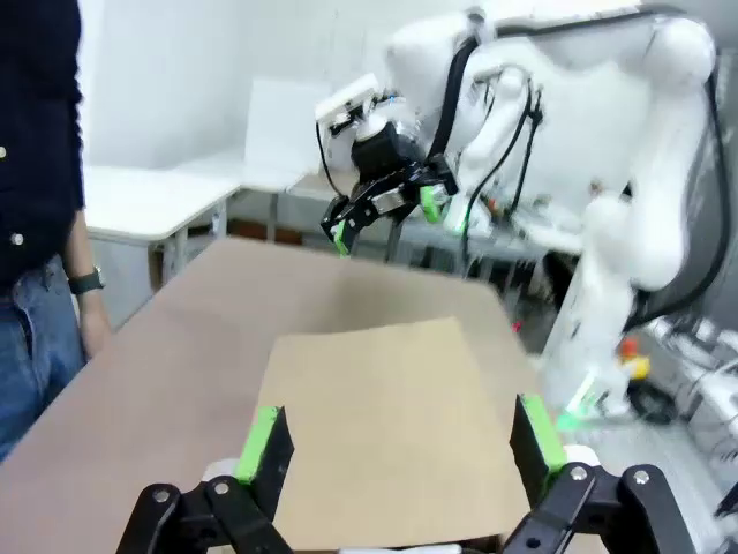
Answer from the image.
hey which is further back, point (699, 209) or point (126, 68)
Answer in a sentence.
Of the two, point (699, 209) and point (126, 68), the farther is point (699, 209).
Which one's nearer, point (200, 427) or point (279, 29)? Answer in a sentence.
The nearer to the camera, of point (200, 427) and point (279, 29), is point (200, 427).
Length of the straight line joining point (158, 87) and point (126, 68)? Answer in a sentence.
The segment joining point (158, 87) and point (126, 68) has a length of 35 cm.
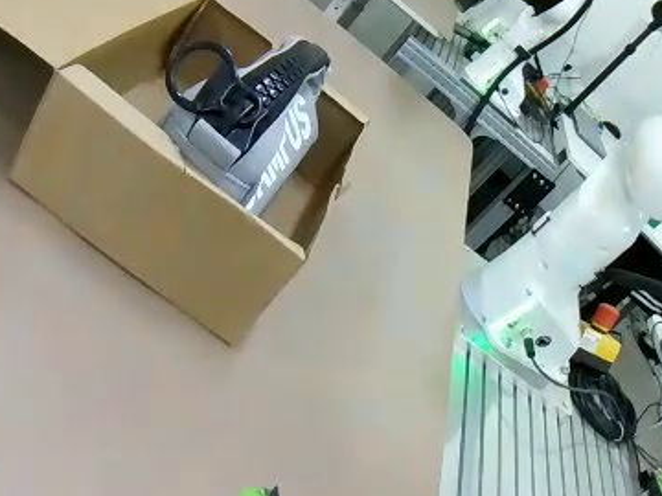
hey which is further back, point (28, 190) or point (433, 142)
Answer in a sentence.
Of the two, point (28, 190) and point (433, 142), the farther is point (433, 142).
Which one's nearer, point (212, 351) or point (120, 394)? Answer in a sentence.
The nearer to the camera, of point (212, 351) and point (120, 394), is point (120, 394).
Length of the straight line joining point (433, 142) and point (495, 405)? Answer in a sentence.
The segment joining point (433, 142) and point (495, 405) has a length of 36 cm.
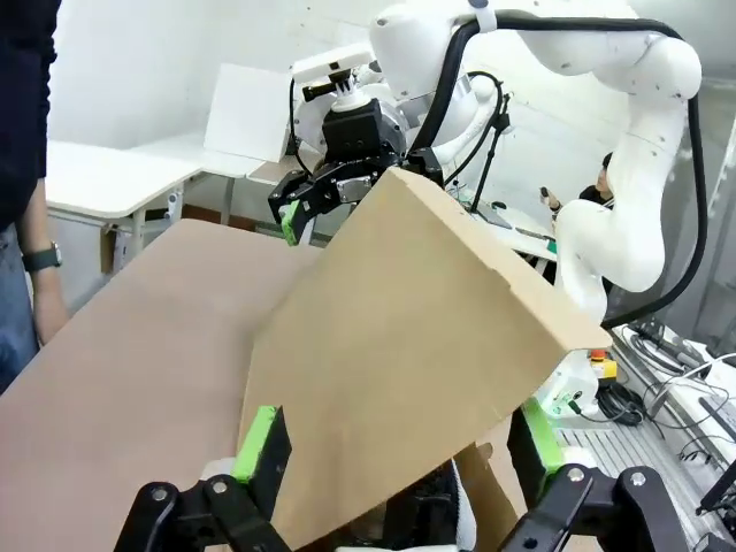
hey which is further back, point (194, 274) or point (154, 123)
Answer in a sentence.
Of the two, point (194, 274) and point (154, 123), the farther is point (154, 123).
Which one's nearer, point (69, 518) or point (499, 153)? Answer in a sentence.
The nearer to the camera, of point (69, 518) and point (499, 153), is point (69, 518).
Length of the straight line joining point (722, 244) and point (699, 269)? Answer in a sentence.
The segment joining point (722, 244) and point (699, 269) has a length of 28 cm.
